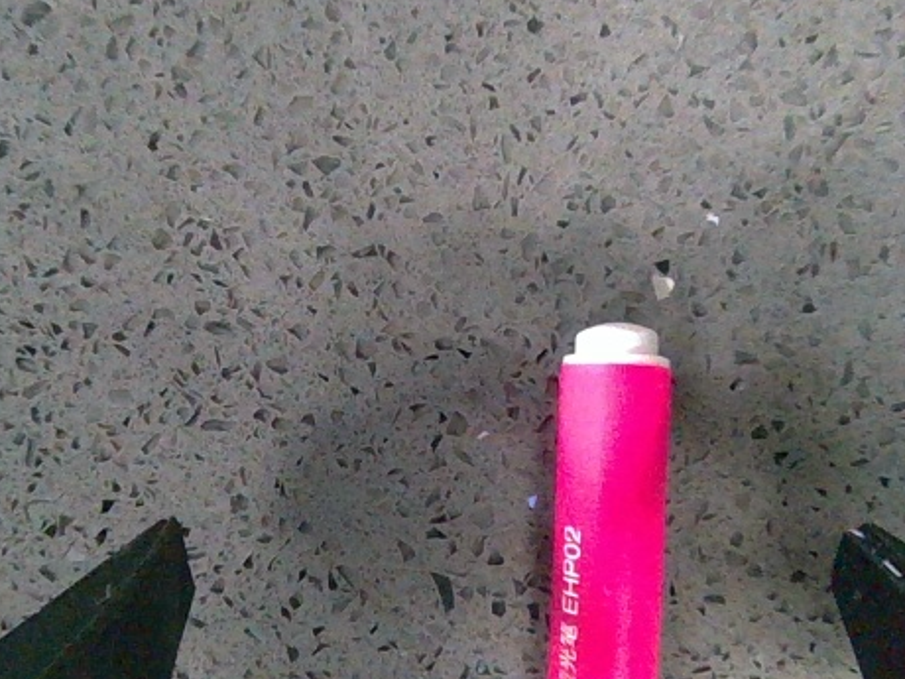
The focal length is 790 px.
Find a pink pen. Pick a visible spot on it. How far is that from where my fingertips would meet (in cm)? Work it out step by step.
Where the fingertips would meet: at (497, 546), depth ≈ 10.0 cm
Pink pen: at (616, 378), depth ≈ 10.1 cm
Forward = object depth - fingertip depth = 10.1 - 10.0 = 0.1 cm
Right of the fingertips ≈ 1.5 cm
Down from the fingertips ≈ -2.1 cm
Total distance = √(forward² + right² + down²) = √(0.1² + 1.5² + (-2.1)²) = 2.6 cm
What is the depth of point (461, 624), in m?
0.113
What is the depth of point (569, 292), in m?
0.115
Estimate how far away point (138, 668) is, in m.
0.086
